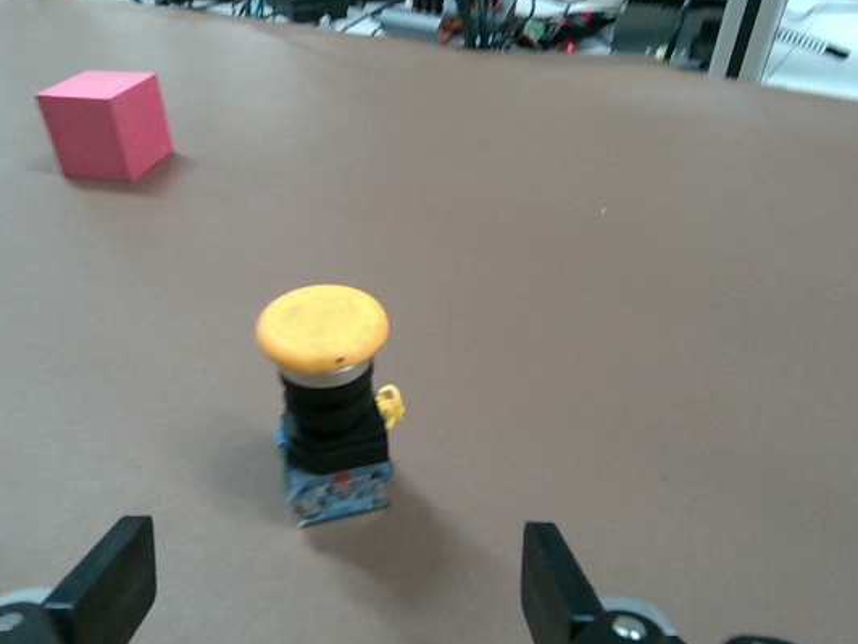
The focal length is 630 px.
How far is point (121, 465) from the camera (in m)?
0.238
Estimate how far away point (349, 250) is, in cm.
35.8
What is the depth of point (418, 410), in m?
0.256
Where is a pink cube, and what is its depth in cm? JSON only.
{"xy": [104, 115], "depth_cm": 41.1}
